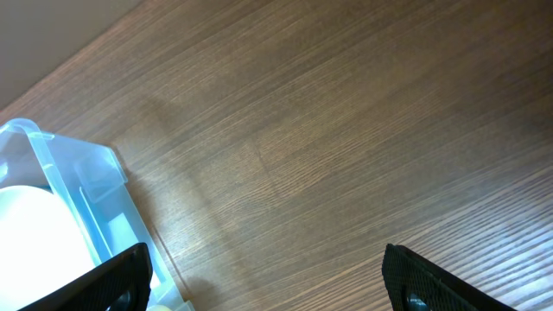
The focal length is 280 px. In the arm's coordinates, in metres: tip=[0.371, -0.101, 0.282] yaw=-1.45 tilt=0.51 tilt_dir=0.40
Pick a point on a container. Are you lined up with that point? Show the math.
Container: pixel (66, 165)
Spot straight below the gripper: (308, 193)
Error right in the image ≈ -0.281 m
Error up in the image ≈ 0.036 m
Image right, in the arm's axes = (cos(yaw), sin(yaw)) = (cos(-1.45), sin(-1.45)) = (0.121, -0.993)
Image up, in the arm's axes = (-sin(yaw), cos(yaw)) = (0.993, 0.121)
Move = error right · image right + error up · image up = -0.281 · (0.121, -0.993) + 0.036 · (0.993, 0.121) = (0.002, 0.283) m
New position = tip + move = (0.371, -0.101) + (0.002, 0.283) = (0.373, 0.182) m
Distance to move = √(0.002² + 0.283²) = 0.283 m
Lined up (within 0.02 m)? 0.283 ≥ 0.02, so no
